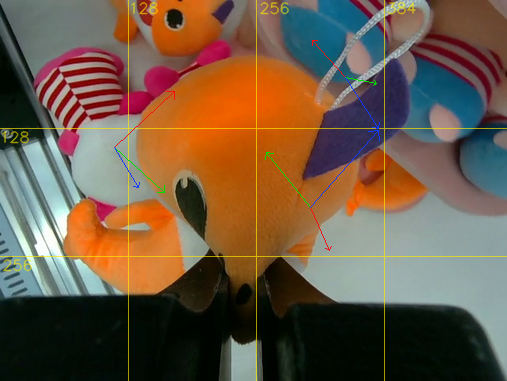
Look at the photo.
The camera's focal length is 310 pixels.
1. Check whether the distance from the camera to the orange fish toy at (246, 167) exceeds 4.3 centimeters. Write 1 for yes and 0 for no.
1
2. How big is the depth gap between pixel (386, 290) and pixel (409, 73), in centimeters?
27.9
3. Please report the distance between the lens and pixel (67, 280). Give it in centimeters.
40.4
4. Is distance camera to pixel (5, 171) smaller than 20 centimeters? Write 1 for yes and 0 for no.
0
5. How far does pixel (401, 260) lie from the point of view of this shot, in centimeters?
52.4
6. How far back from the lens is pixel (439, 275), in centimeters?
54.3
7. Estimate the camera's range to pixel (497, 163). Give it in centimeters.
27.2
